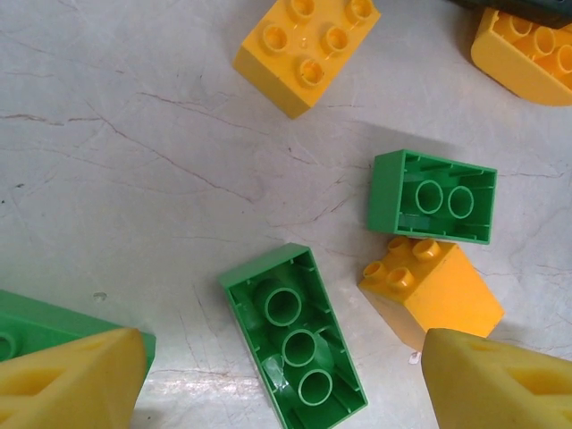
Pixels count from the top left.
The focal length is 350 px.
Q1. Would you say the yellow-orange four-stud brick at (307, 53) is less than 4.8 centimeters from the gripper's fingertips? (yes/no)
A1. no

Q2. Tell the distance of the fingers tips to the yellow-orange sloped brick at (433, 295). Use cm. Roughly is fine. Just the number.
A2. 6

Q3. Hey, is the hand aimed at the upturned green plastic brick at (295, 334) to within about 1 centimeter? (yes/no)
A3. no

Q4. Distance of the upturned green plastic brick at (295, 334) from the lens in cm? Roughly is fine. Just the number.
A4. 12

